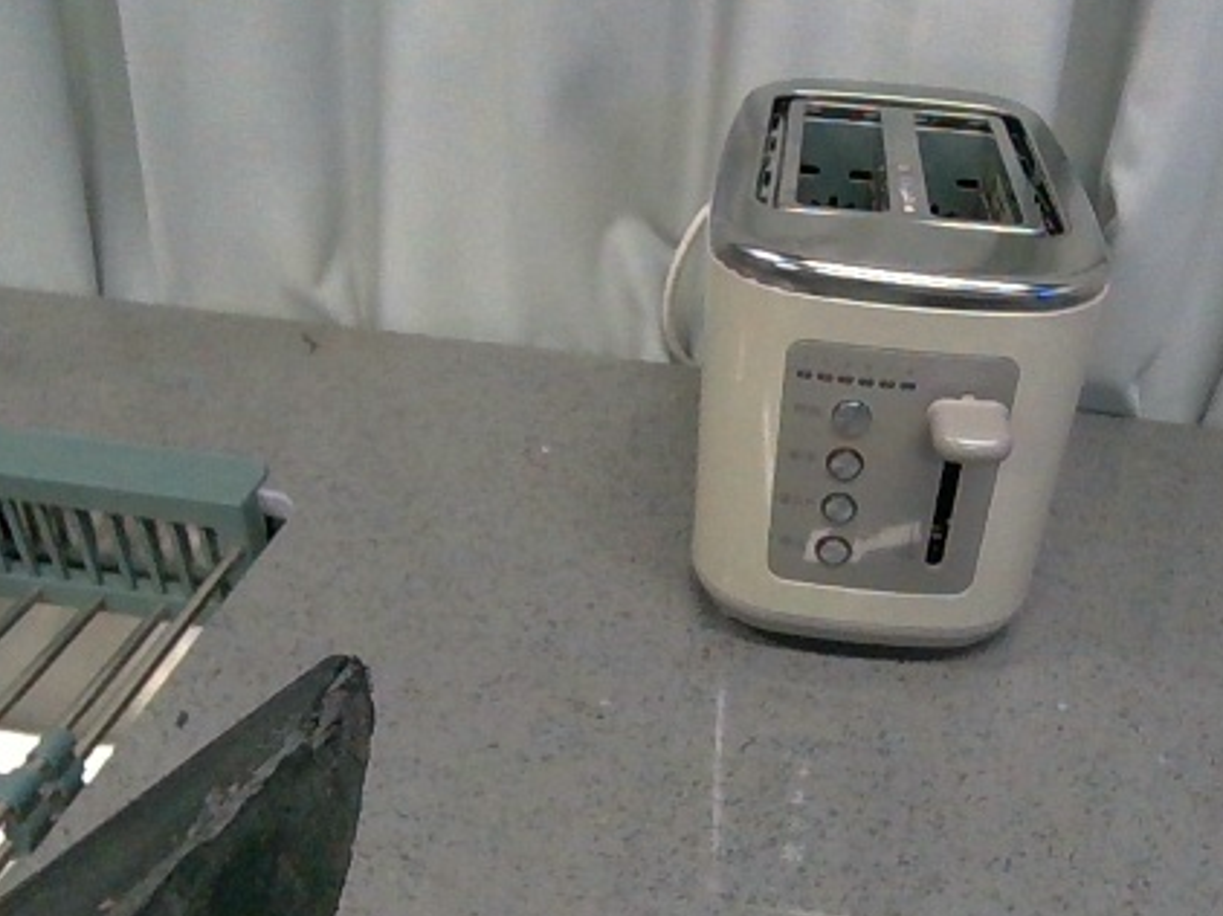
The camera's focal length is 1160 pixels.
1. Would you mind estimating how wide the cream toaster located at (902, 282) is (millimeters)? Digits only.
144
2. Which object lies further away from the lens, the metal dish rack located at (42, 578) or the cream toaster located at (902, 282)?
metal dish rack
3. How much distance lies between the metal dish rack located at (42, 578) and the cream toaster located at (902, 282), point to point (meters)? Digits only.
0.479
